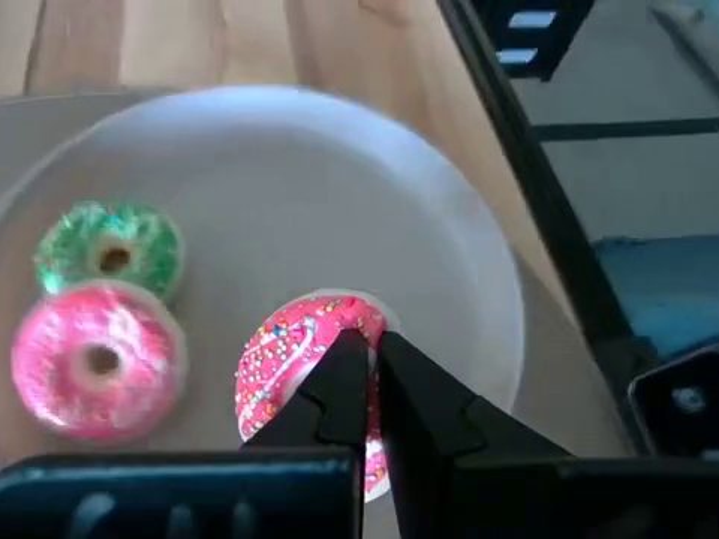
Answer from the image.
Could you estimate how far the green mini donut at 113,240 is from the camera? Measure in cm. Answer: 16.7
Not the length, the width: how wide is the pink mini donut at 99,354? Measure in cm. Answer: 5.1
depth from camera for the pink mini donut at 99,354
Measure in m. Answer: 0.148
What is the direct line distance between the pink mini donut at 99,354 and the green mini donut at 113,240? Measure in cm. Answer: 4.1
